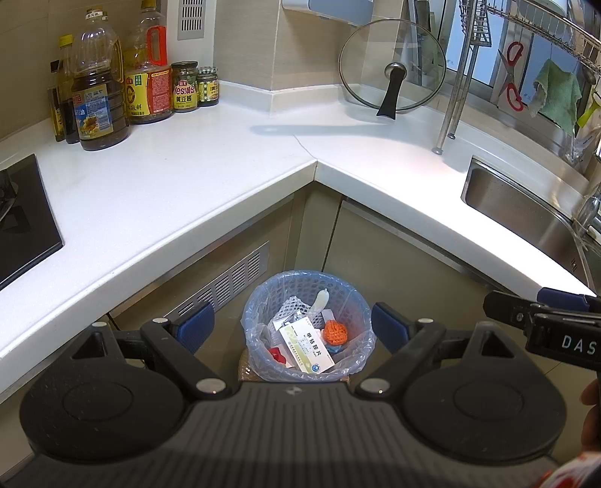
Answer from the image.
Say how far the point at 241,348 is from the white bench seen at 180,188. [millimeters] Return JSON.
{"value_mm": 413}
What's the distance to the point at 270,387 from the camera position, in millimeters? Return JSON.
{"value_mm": 61}
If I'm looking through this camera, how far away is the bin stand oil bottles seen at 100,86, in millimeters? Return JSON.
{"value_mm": 352}
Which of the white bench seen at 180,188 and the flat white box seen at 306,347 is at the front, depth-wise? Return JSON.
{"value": "white bench"}
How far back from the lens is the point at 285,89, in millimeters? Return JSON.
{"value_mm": 605}
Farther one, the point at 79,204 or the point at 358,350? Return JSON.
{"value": "point at 358,350"}
